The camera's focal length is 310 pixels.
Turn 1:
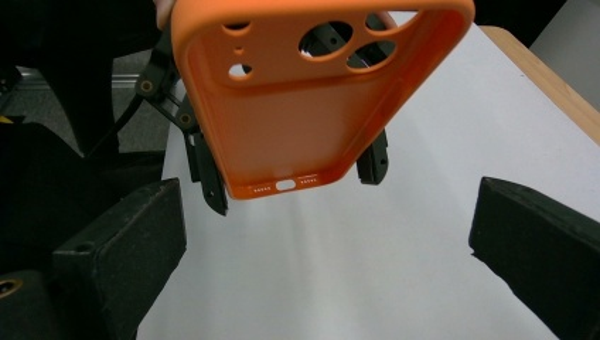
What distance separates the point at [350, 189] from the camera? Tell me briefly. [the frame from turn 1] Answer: 29.6 centimeters from the camera.
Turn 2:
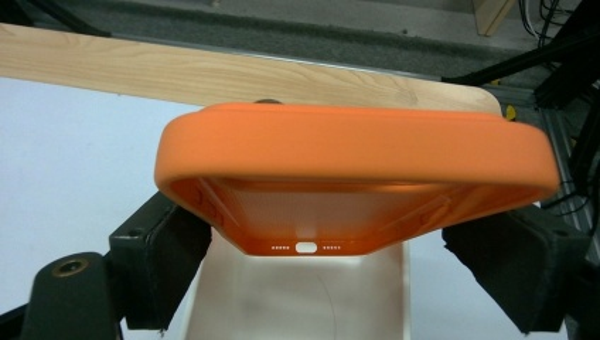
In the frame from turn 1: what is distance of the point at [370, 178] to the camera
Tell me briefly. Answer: That's 16.4 centimeters.
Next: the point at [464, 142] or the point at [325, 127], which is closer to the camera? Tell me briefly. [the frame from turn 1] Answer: Closer: the point at [325, 127]
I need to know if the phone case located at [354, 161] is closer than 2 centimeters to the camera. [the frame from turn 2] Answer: Nope
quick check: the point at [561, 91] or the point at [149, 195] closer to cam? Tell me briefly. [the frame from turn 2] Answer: The closer one is the point at [149, 195].
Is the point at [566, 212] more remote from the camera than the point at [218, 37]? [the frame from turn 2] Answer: Nope
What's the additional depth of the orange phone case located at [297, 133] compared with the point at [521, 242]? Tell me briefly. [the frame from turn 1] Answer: Close to 6.1 centimeters.
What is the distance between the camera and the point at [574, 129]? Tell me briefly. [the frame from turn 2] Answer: 104.7 centimeters, roughly.
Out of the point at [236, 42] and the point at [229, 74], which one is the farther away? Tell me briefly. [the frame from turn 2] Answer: The point at [236, 42].
